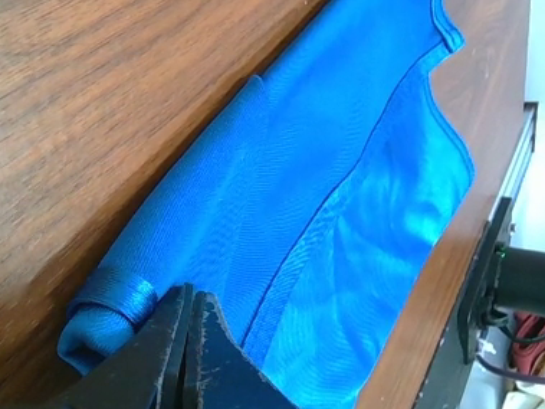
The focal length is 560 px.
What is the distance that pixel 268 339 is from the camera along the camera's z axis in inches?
7.81

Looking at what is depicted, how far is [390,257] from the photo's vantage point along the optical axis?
0.961 feet

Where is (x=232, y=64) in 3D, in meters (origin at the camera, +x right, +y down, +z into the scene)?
(-0.012, -0.041, 0.163)

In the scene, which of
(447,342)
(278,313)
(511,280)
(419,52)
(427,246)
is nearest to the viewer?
(278,313)

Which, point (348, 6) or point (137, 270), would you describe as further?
point (348, 6)

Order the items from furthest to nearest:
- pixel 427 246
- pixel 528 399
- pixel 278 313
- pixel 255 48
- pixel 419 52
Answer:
pixel 528 399 → pixel 427 246 → pixel 419 52 → pixel 278 313 → pixel 255 48

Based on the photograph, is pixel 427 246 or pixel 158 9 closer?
pixel 158 9

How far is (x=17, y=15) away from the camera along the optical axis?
0.101 meters

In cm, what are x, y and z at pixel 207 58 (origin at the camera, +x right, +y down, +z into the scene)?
(-1.8, -4.0, 15.3)

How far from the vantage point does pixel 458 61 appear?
1.303 ft

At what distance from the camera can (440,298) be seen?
453 millimetres

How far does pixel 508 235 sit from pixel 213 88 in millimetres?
576

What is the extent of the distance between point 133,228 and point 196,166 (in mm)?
26

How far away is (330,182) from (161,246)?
0.105 meters

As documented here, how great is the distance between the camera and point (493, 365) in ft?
2.525

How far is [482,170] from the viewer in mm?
537

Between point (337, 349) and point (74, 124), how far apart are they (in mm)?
173

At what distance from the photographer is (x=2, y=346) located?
0.108 meters

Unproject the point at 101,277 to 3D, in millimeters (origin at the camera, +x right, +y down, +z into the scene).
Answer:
(-37, 16, 119)

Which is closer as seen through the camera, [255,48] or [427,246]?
[255,48]

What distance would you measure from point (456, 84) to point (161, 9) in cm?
31.1

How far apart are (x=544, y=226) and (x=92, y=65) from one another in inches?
34.49

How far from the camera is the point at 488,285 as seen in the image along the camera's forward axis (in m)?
0.569
